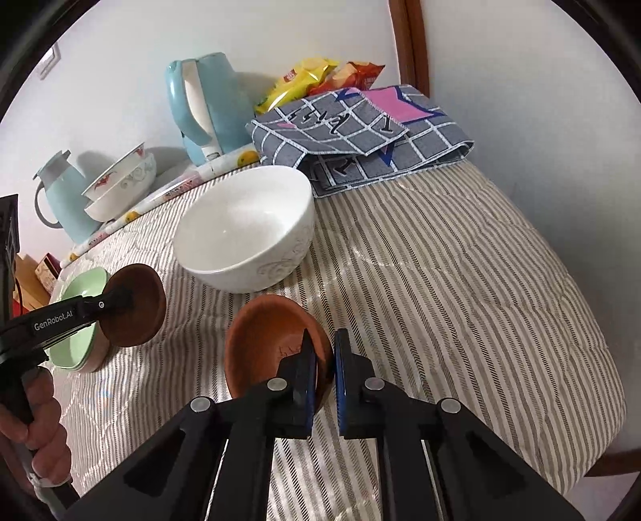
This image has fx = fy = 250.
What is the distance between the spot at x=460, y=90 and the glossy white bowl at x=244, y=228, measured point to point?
Approximately 47.0 centimeters.

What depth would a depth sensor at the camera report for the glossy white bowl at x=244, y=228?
Approximately 22.4 centimeters.

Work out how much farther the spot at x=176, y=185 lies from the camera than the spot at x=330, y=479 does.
Approximately 22.0 centimeters.

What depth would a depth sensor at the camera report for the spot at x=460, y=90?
Approximately 32.3 centimeters.

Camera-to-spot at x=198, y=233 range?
Approximately 19.8 centimeters.

